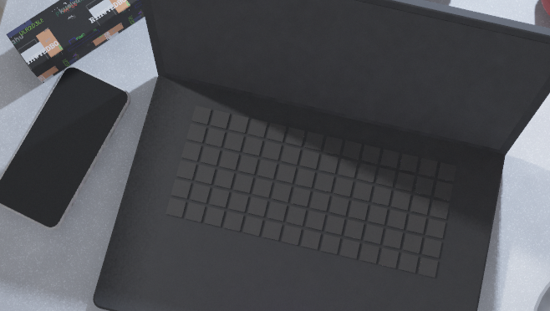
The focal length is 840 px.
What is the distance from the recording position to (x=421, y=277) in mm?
795

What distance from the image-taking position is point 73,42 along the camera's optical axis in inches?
32.48

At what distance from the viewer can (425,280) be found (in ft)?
2.607

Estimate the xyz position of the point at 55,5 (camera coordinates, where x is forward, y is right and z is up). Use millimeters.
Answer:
(834, -215, 147)

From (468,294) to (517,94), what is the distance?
20.2 centimetres

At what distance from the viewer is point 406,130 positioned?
0.825 meters

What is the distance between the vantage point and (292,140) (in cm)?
82.7

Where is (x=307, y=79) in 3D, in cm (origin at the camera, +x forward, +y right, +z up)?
(77.7, 3.0, 7.1)

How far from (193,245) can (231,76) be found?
6.49 inches

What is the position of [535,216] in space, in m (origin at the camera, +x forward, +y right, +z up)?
(0.819, 0.255, -0.059)

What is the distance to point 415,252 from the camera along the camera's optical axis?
80.1 centimetres

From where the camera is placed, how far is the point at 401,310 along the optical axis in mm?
789

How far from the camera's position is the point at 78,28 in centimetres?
82.8

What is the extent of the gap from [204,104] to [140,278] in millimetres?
179

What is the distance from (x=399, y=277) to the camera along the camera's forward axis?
2.610 ft
